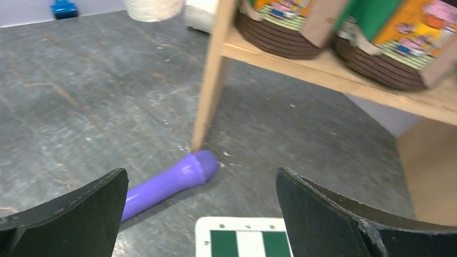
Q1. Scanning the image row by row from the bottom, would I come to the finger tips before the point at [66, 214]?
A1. no

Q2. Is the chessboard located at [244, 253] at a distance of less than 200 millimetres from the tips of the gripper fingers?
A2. no

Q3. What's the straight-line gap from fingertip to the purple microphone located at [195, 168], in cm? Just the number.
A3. 21.0

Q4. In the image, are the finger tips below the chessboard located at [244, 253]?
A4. no

